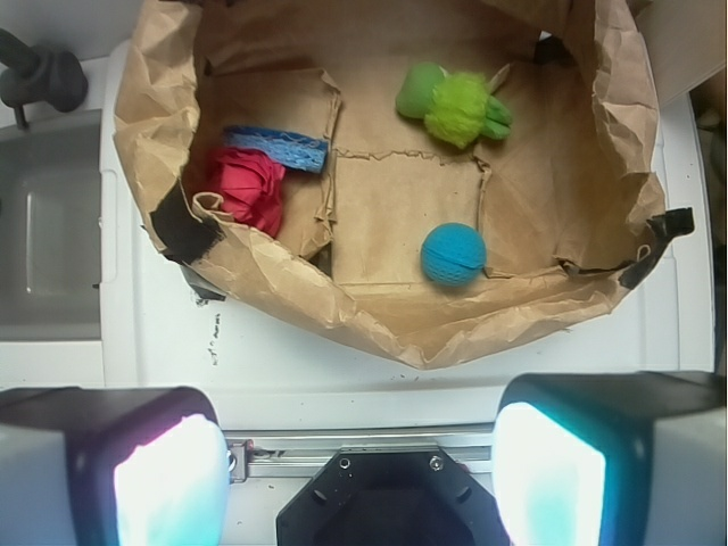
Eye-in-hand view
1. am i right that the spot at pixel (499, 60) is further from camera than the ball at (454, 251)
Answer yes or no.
Yes.
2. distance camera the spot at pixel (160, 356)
~26.4 centimeters.
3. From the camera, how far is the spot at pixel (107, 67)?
~28.7 centimeters.
